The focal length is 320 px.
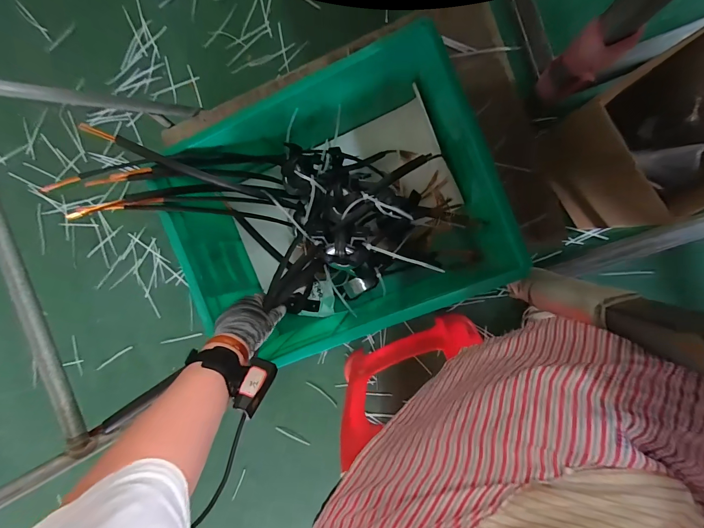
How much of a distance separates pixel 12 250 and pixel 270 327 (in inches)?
15.96

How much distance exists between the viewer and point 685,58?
0.545m

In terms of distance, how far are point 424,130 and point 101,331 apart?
112.5 centimetres

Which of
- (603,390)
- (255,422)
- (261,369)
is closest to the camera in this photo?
(603,390)

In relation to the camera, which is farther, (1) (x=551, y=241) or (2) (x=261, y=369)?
(1) (x=551, y=241)

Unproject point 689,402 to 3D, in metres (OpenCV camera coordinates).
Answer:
(0.302, 0.124, 0.290)

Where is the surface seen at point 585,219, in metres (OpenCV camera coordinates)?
(0.539, -0.101, 0.747)

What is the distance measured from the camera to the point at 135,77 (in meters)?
0.944

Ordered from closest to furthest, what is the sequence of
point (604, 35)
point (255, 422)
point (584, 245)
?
point (604, 35)
point (584, 245)
point (255, 422)

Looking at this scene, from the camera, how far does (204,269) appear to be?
589 millimetres

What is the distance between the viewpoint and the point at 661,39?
594 mm

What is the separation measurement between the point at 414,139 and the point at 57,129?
1.050 meters

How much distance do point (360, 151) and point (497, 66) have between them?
12.49 inches

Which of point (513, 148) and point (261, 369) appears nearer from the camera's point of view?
point (261, 369)

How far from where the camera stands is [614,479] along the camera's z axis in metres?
0.269

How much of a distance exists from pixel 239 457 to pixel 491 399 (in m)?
0.867

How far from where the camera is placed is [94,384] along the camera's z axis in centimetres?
100.3

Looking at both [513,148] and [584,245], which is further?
[584,245]

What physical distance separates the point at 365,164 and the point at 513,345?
437 mm

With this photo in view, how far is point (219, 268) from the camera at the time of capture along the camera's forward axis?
65.1cm

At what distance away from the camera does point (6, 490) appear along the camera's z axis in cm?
42.1

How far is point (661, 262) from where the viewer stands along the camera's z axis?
2.732 feet

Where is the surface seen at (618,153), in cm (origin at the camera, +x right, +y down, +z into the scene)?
(44.6, -18.5, 54.4)
